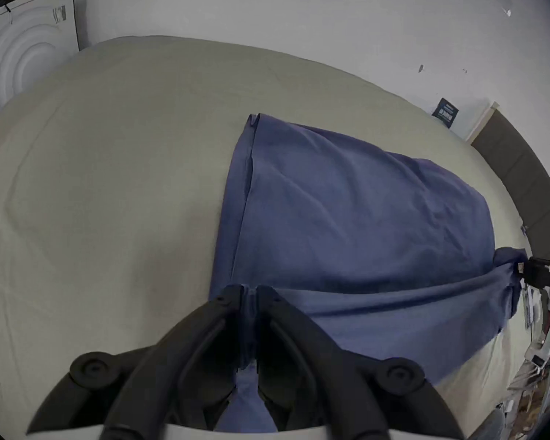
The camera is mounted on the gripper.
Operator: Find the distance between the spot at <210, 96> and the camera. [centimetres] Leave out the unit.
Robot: 30.0
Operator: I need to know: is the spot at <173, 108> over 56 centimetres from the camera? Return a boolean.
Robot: False
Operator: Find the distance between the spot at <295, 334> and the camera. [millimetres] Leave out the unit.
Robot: 70
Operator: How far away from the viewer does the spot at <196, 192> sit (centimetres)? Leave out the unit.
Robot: 19.3
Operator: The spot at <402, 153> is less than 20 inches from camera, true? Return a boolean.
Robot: True
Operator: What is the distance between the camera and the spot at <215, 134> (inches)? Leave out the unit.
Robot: 9.7
